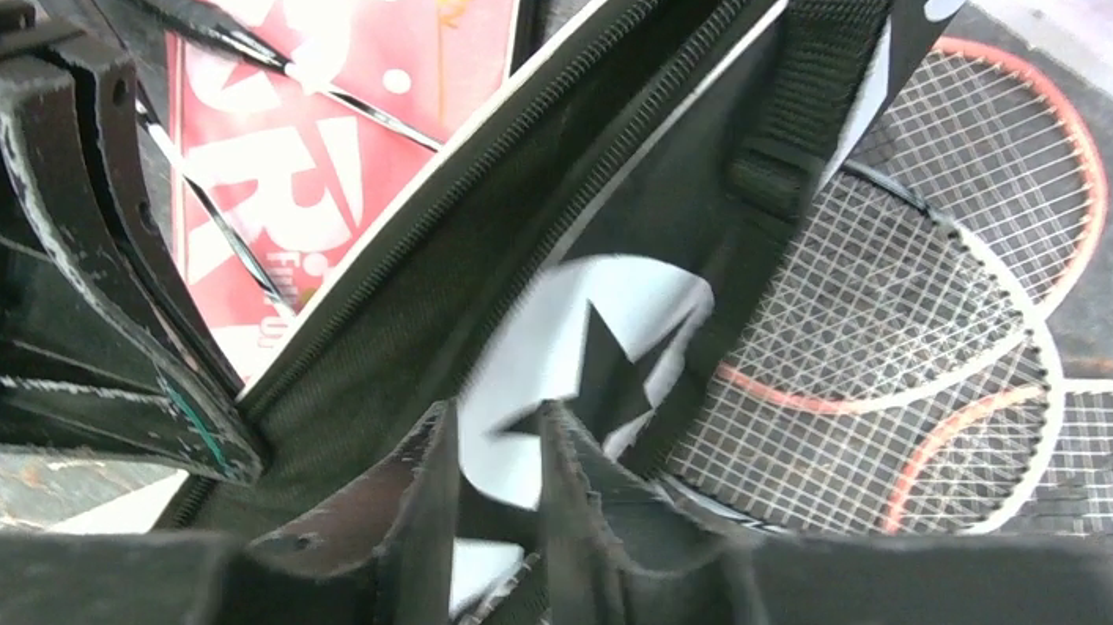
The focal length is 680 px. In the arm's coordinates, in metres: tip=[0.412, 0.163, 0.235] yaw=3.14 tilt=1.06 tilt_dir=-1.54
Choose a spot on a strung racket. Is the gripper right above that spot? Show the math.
Strung racket: pixel (979, 137)
Spot straight below the gripper: (529, 439)
Gap right in the image ≈ 0.247 m
Gap up in the image ≈ 0.161 m
Image right, in the arm's axes = (cos(yaw), sin(yaw)) = (cos(3.14), sin(3.14)) = (-1.000, 0.002)
Image up, in the arm's axes = (-sin(yaw), cos(yaw)) = (-0.002, -1.000)
Move = gap right × image right + gap up × image up = 0.247 × (-1.000, 0.002) + 0.161 × (-0.002, -1.000) = (-0.247, -0.161) m
New position = tip + move = (0.412, 0.163) + (-0.247, -0.161) = (0.165, 0.002) m
Length of the move = √((-0.247)² + (-0.161)²) = 0.295 m
Lined up (within 0.02 m)? 0.295 ≥ 0.02, so no
